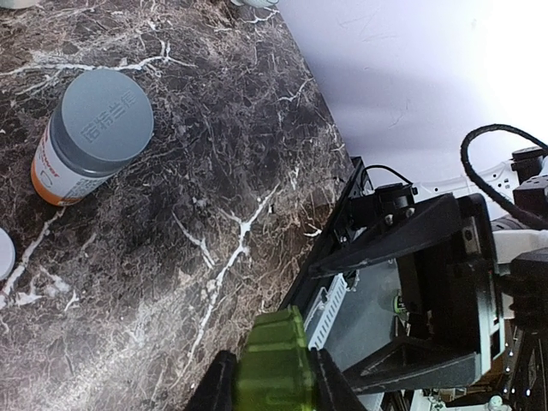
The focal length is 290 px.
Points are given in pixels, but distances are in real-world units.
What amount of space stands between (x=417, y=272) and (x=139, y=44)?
13.08 inches

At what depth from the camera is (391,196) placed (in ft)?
1.61

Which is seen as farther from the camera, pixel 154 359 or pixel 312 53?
pixel 312 53

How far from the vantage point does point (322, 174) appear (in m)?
0.54

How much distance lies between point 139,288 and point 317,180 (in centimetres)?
36.5

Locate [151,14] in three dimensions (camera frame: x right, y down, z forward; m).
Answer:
(-0.137, -0.230, 0.281)

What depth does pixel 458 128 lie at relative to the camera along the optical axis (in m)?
0.59

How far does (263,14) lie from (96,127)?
0.51 meters

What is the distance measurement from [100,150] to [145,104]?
3.8cm

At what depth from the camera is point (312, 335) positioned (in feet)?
1.33

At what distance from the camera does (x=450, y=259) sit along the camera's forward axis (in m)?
0.14

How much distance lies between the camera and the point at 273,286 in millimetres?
362

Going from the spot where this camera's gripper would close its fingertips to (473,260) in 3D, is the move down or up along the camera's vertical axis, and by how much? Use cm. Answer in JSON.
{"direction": "up", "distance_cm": 2.5}

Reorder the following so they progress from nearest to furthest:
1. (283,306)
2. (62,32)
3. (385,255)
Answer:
(385,255) → (62,32) → (283,306)

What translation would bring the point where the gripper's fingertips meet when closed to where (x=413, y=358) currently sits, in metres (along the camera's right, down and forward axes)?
(0.088, 0.039, 0.057)

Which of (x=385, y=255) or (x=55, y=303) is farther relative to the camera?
(x=55, y=303)

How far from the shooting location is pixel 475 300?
0.12 m

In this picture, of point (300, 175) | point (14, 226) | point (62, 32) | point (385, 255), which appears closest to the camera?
point (385, 255)

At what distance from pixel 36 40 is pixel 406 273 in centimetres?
34.8

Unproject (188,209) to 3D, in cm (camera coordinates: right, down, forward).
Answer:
(-7.7, 0.3, 28.4)

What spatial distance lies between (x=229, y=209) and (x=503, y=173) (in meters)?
0.43

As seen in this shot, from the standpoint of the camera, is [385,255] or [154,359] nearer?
[385,255]

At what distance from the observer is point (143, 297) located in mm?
226

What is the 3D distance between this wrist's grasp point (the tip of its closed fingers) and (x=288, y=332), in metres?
0.02

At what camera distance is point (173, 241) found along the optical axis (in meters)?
0.26

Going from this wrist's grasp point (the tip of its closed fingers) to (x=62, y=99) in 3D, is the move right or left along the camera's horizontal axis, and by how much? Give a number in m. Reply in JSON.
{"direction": "left", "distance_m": 0.094}

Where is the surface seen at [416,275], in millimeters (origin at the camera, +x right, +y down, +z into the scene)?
(95, 44, 167)
